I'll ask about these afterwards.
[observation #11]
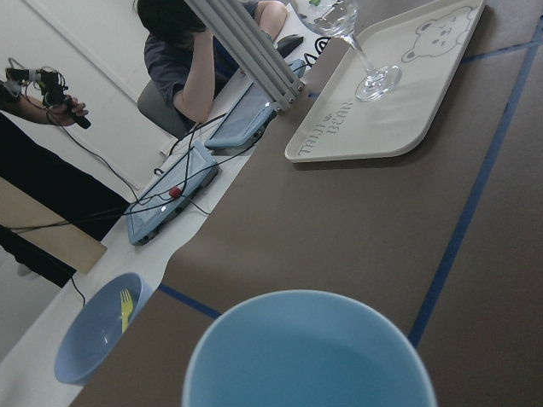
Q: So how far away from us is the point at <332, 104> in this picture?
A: around 61.2 cm
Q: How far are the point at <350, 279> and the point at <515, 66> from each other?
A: around 28.6 cm
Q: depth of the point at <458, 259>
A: around 32.0 cm
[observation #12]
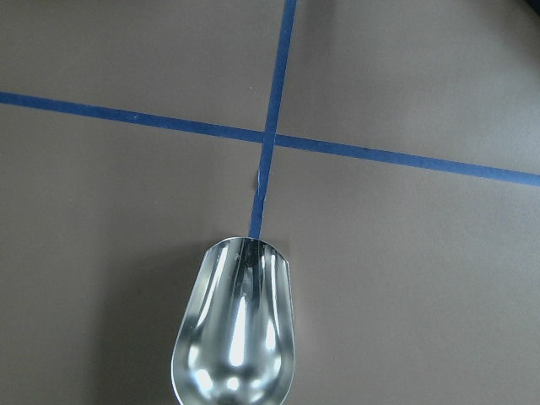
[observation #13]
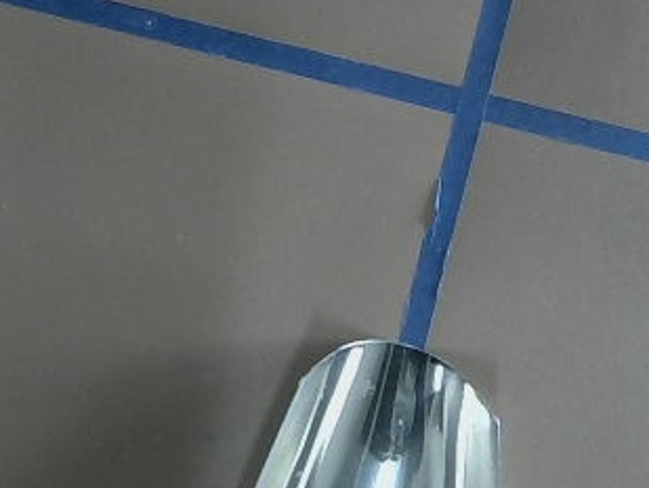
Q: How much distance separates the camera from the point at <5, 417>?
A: around 35.7 cm
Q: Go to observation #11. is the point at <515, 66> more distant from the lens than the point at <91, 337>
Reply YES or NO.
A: NO
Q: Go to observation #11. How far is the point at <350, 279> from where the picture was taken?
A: around 37.5 cm
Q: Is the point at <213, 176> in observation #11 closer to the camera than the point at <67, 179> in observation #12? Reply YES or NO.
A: NO
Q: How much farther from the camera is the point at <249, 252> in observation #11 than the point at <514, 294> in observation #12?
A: 15.4 cm
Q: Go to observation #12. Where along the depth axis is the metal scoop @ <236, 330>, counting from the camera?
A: around 31.9 cm
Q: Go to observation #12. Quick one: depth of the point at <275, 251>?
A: around 33.8 cm
